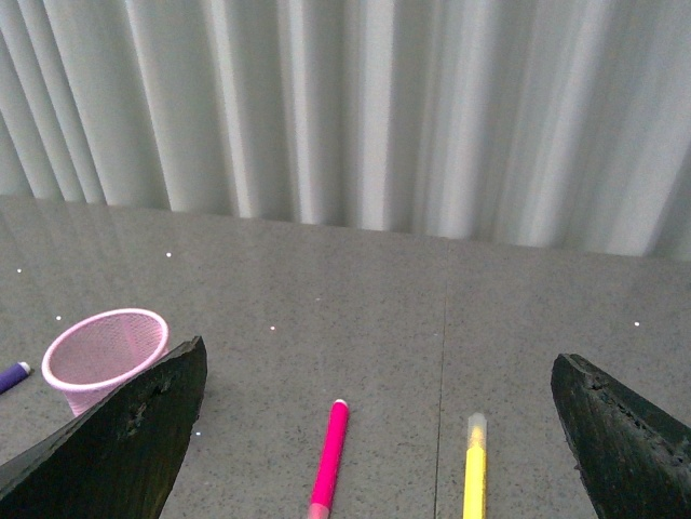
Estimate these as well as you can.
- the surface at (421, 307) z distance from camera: 52.1 centimeters
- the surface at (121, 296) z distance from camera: 54.6 centimeters
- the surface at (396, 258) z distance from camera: 62.7 centimeters
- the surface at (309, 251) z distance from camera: 64.6 centimeters
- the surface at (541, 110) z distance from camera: 58.4 centimeters
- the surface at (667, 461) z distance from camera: 6.8 centimeters
